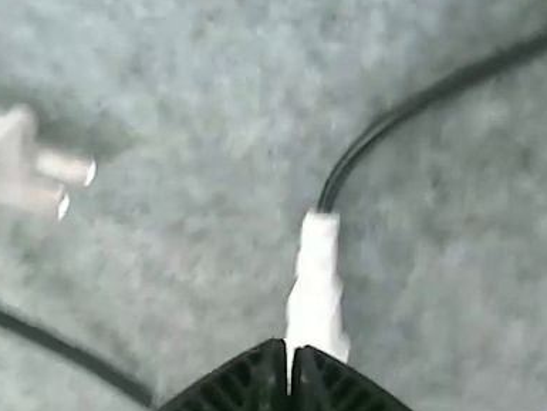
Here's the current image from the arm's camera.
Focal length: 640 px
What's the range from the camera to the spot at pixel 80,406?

7.1 inches

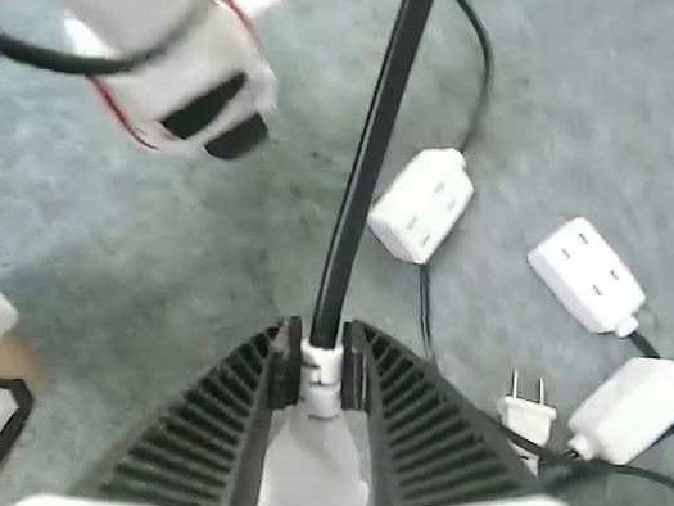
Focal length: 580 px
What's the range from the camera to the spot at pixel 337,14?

11.7 inches

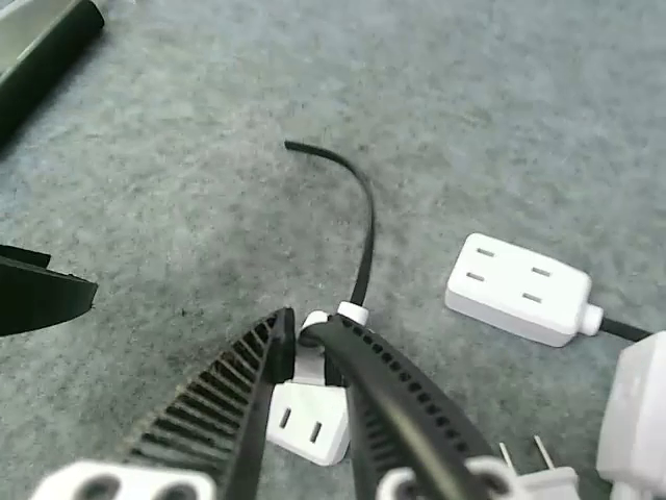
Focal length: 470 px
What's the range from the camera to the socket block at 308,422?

6.7 inches

